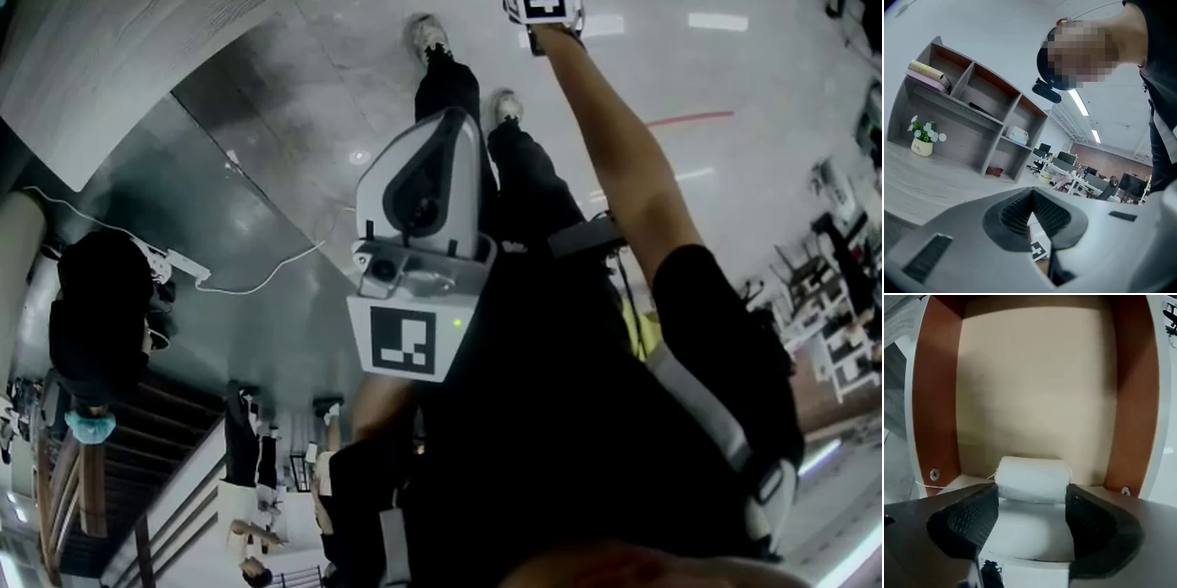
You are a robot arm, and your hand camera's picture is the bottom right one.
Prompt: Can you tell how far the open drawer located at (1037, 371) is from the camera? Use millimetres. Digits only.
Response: 113

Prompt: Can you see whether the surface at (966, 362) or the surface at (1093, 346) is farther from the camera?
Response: surface at (966, 362)

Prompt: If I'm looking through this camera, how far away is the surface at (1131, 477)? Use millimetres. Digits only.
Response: 97

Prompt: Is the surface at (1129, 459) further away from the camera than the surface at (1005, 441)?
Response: No.

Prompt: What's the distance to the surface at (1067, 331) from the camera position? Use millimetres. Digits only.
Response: 96

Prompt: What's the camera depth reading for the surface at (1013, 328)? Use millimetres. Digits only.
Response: 101

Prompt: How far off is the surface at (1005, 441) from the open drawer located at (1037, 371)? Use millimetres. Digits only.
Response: 81

